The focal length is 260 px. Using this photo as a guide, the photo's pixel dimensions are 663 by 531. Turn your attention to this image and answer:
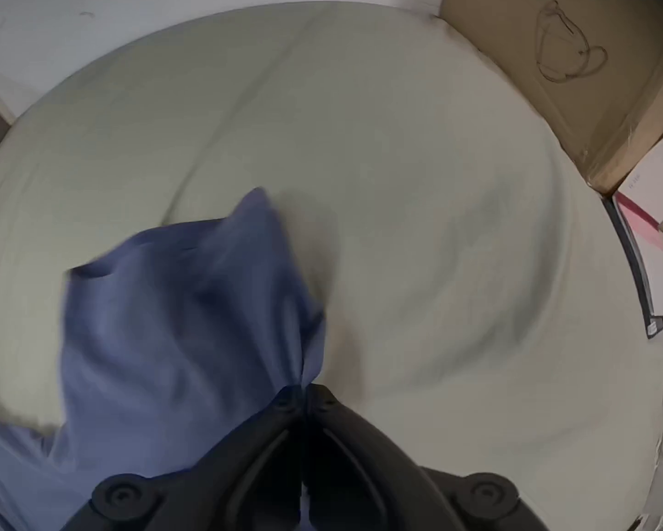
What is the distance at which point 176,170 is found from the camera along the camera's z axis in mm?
154

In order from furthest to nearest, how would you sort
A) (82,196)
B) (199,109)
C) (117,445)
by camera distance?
(199,109)
(82,196)
(117,445)

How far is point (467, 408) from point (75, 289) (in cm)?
25.8

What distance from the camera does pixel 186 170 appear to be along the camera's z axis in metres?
0.15

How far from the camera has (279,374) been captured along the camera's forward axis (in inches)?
4.53

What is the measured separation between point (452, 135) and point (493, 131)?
0.196 feet

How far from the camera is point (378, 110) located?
189mm

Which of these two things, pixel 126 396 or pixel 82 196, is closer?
pixel 126 396

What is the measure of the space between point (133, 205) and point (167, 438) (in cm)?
15.3

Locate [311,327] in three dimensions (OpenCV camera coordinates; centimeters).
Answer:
(-0.9, 2.9, 11.9)

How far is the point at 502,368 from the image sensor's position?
11.4 cm

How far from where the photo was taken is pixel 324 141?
168 mm

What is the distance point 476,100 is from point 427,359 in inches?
10.63

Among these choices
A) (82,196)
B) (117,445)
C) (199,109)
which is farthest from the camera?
(199,109)

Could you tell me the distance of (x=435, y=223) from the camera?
0.477 feet

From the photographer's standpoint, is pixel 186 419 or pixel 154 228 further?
pixel 154 228

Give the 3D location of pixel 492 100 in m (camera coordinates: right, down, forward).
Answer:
(0.192, -0.191, 0.229)

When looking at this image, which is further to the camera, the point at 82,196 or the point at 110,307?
the point at 82,196

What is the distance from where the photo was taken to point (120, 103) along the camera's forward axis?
20.8 cm

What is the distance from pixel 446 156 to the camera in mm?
171

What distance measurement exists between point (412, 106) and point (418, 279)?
0.16m

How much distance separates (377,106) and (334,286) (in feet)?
0.53

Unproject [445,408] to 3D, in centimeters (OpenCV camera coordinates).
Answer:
(5.6, 6.6, 10.5)
